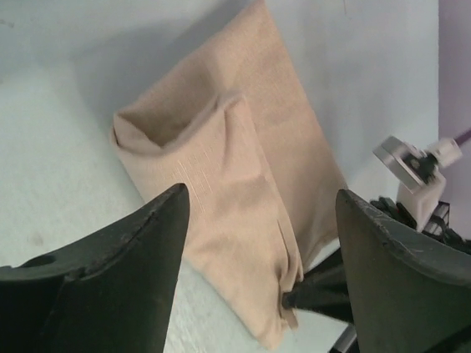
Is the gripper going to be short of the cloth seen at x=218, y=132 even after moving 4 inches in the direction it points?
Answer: No.
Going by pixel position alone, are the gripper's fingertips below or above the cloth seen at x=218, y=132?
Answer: In the picture, the gripper's fingertips are below the cloth seen at x=218, y=132.
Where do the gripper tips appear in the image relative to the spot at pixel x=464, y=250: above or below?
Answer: The gripper tips appear above the spot at pixel x=464, y=250 in the image.
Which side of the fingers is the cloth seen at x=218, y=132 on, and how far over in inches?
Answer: Left by 1 inch.
